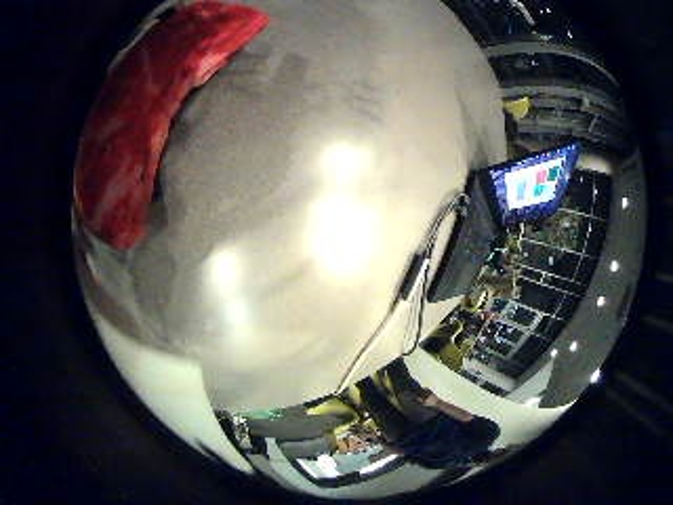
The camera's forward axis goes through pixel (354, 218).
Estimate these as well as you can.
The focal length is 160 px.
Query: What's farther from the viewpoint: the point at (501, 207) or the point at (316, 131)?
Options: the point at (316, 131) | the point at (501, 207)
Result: the point at (501, 207)
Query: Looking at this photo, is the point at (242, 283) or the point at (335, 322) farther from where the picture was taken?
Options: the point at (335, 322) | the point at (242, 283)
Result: the point at (335, 322)
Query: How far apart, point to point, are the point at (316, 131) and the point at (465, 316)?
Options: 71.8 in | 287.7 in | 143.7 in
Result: 143.7 in
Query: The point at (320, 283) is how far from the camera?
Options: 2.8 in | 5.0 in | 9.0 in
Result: 5.0 in
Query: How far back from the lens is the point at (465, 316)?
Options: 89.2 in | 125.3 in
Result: 89.2 in
